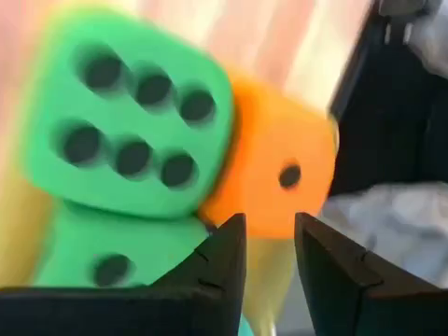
If this image were rotated a full 360 degrees, on which side of the green die near [126, 126] would the orange-red die near [271, 177] be, right or left?
right
If this picture were rotated 90 degrees clockwise, which of the orange-red die near [271, 177] or the green die near [126, 126] would be further left?
the orange-red die
If the image were flipped vertically, which would be further left, the orange-red die near [271, 177] or the green die near [126, 126]?
the green die
